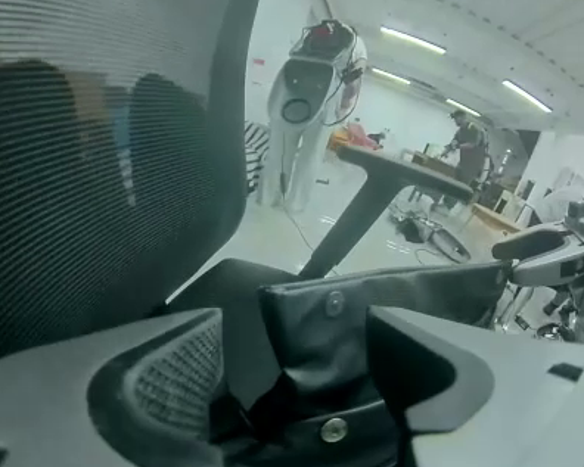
The point at 428,52 closer than the point at 313,260? True or false? false
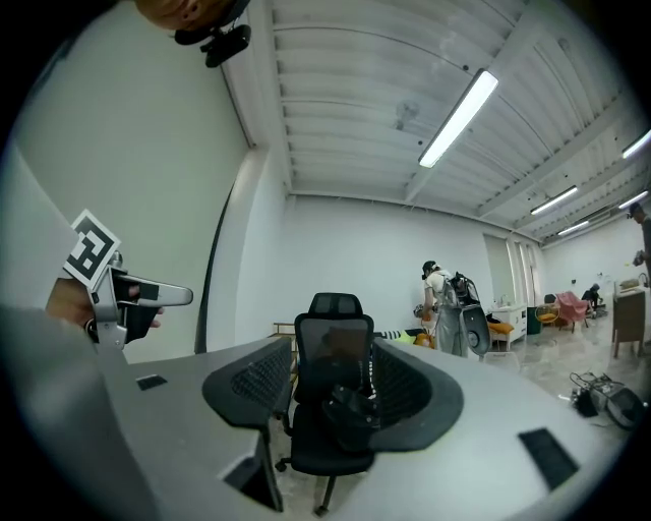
The point at 230,138 closer than the point at 296,153? True or false? true
